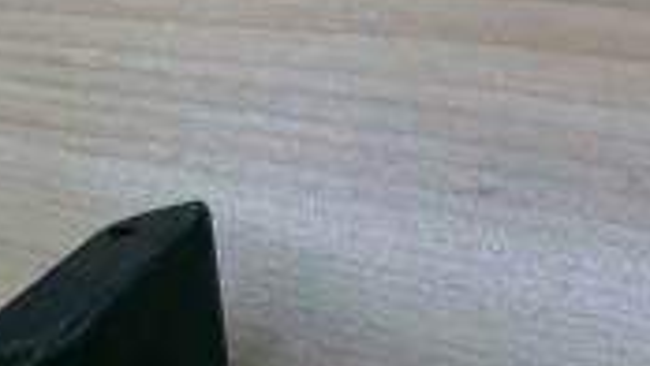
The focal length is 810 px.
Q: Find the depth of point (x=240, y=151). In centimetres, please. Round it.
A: 12 centimetres
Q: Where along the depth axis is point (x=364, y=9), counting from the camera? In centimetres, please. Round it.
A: 13 centimetres
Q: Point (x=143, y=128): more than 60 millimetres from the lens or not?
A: Yes
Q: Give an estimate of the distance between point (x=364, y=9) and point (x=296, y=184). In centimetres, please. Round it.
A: 3 centimetres
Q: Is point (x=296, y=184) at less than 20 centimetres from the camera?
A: Yes
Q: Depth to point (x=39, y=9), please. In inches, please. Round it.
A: 6 inches
